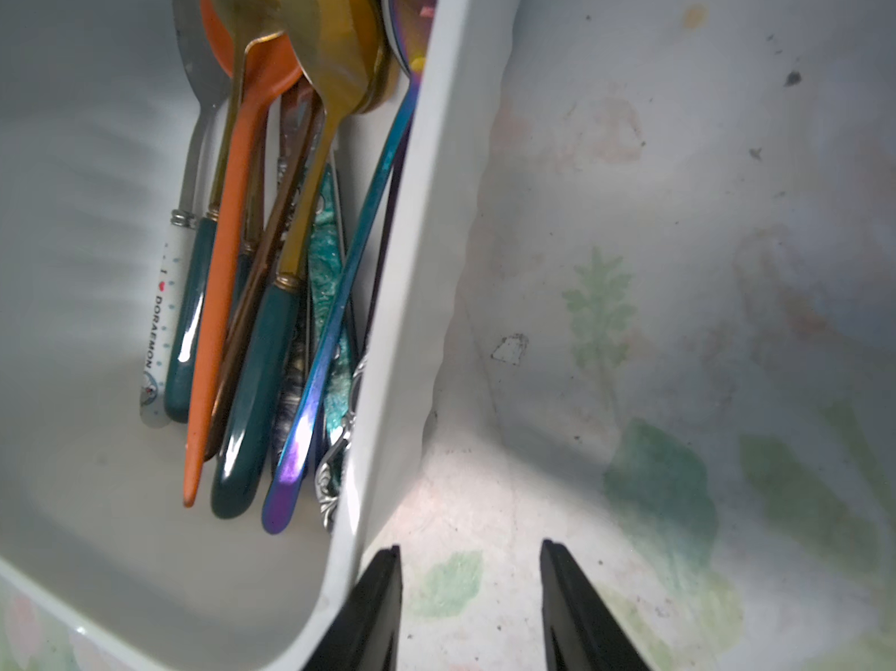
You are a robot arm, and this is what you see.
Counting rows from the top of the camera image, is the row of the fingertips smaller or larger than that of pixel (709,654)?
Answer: Smaller.
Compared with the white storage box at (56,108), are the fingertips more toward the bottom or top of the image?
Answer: Bottom.
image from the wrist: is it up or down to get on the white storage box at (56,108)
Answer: Up.
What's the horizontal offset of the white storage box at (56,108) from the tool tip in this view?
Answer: Left: 13.5 centimeters.
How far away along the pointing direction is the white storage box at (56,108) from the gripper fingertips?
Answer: 8.2 centimeters.
